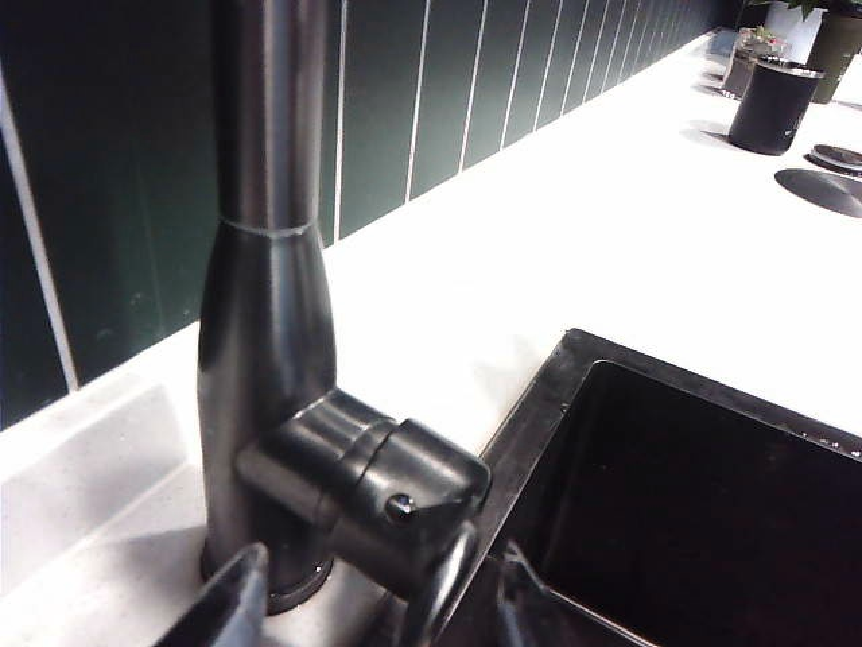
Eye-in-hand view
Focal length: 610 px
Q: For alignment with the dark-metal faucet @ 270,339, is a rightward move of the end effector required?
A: no
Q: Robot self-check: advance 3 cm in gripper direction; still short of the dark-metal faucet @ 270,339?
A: yes
